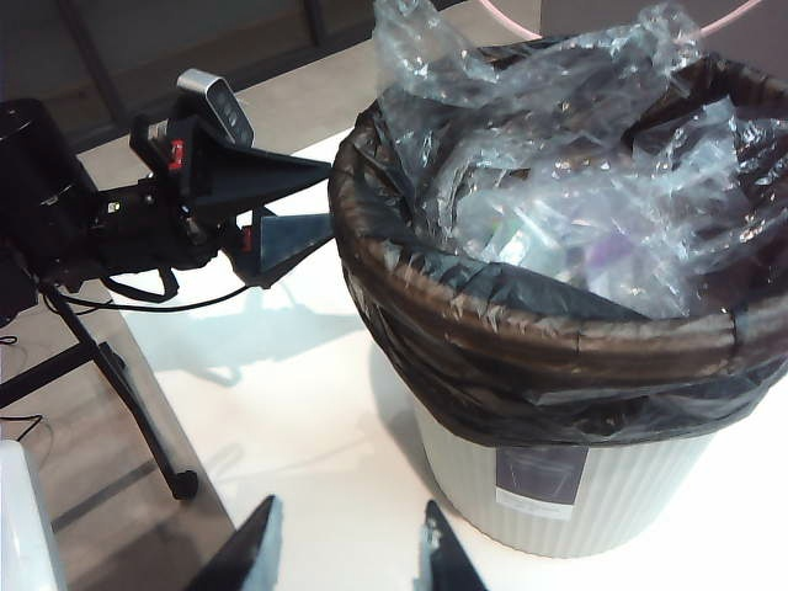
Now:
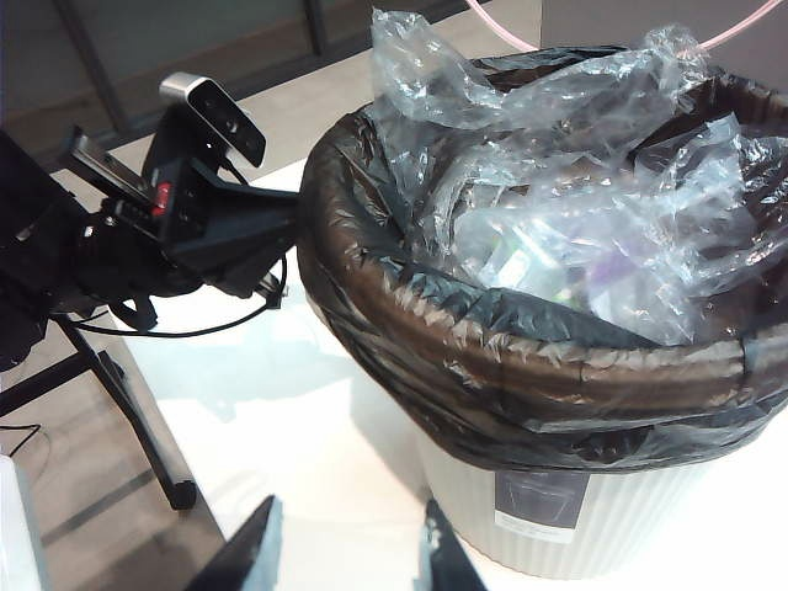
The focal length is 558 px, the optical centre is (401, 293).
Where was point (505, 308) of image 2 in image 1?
[504, 282]
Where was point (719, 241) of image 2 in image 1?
[714, 222]
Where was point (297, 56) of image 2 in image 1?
[296, 47]
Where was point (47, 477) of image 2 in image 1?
[49, 467]
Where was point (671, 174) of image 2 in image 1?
[668, 154]
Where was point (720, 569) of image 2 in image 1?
[716, 547]
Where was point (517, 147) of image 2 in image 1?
[519, 130]
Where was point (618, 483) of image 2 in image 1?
[616, 456]
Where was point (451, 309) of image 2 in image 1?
[449, 283]
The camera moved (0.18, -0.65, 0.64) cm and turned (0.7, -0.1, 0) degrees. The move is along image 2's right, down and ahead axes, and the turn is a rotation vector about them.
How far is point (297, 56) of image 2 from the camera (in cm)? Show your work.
In image 1: (296, 47)
Lens distortion: small
Corrected for the turn = (296, 47) rotated by (-0.7, 0.1, 0) degrees = (298, 55)
Disparity in x = 298 - 297 = 1 px, too small to triangulate
Estimated depth ~ 289.8 cm
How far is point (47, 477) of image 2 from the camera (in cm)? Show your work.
In image 1: (49, 467)
Lens distortion: small
Corrected for the turn = (49, 467) rotated by (-0.7, 0.1, 0) degrees = (49, 474)
Disparity in y = 474 - 477 = -3 px, too small to triangulate
Estimated depth ~ 138.1 cm
